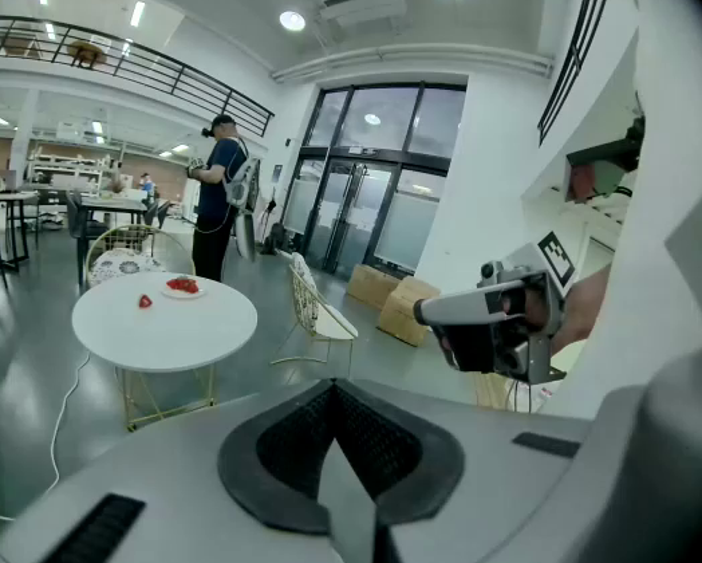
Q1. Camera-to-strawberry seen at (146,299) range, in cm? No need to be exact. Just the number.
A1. 36

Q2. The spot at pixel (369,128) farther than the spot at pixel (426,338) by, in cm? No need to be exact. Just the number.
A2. 93

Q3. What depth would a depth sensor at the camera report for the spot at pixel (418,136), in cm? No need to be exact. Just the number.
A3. 322

